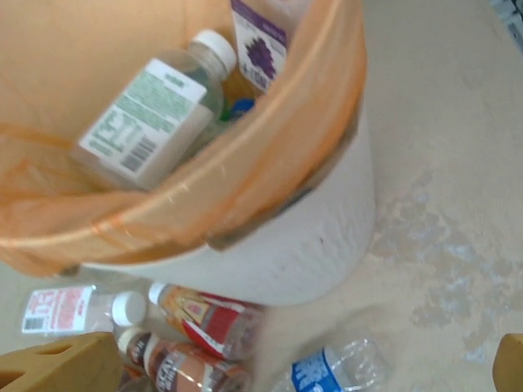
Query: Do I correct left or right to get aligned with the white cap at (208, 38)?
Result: left
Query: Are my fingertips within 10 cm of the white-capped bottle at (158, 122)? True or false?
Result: false
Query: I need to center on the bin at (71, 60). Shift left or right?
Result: left
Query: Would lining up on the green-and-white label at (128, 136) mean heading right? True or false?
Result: false
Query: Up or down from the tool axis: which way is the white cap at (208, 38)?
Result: up
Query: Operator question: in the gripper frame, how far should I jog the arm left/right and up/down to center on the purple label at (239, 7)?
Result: left by 5.0 cm; up by 8.5 cm
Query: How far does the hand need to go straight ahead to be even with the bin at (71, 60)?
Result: 25.9 cm
